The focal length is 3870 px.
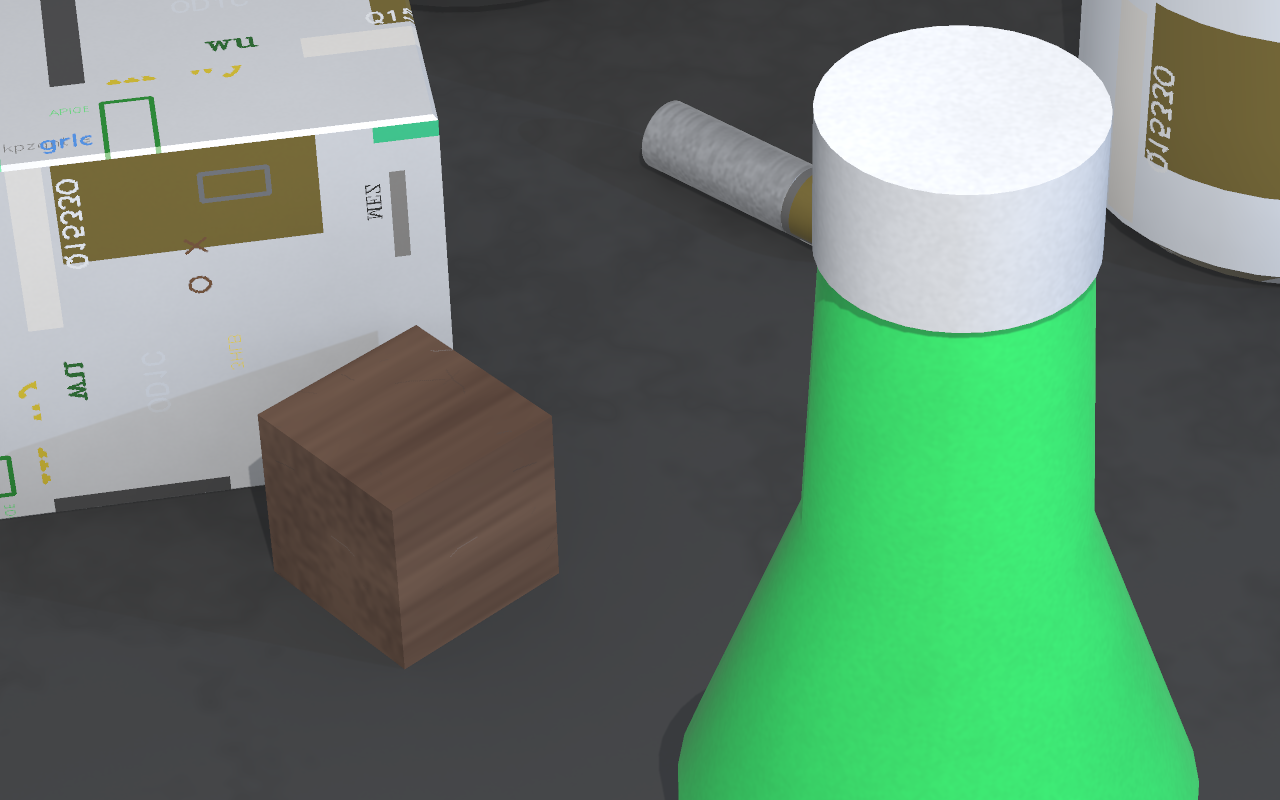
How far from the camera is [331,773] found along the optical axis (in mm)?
646

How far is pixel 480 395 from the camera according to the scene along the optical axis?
2.187 feet

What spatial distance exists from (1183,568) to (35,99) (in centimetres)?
21.6

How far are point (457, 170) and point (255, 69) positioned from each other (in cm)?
11.2

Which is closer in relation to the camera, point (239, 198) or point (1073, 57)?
point (1073, 57)

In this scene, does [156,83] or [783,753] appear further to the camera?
[156,83]

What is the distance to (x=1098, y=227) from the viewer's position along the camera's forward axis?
0.390 metres

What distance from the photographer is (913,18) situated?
2.692 feet

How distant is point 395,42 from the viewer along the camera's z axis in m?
0.678

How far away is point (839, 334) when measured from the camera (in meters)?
0.397

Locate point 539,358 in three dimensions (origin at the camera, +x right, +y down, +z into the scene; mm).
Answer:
(-19, -8, 732)

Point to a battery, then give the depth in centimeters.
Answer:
(731, 167), 75.9 centimeters

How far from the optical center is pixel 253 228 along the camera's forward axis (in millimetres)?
668

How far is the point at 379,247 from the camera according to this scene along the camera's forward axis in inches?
26.59

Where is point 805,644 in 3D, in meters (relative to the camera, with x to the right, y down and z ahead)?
(0.018, 0.026, 0.419)

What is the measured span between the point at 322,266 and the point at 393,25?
0.147ft

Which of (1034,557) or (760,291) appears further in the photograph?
(760,291)

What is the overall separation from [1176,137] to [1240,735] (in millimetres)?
133
